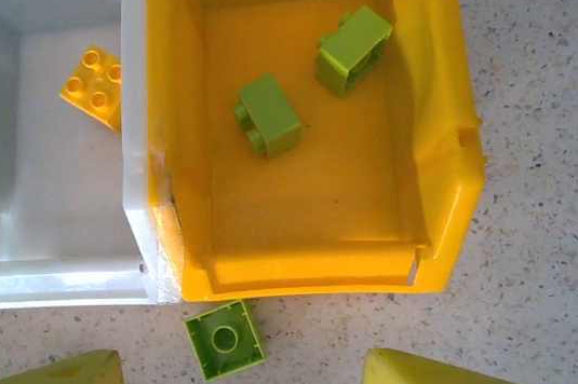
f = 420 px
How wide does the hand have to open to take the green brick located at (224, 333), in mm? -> 32 mm.
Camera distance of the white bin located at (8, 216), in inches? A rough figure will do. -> 10 in.
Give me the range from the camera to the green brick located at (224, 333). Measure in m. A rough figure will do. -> 0.21 m.
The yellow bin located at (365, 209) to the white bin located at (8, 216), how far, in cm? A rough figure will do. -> 20 cm.
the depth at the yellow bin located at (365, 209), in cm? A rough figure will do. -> 22 cm.
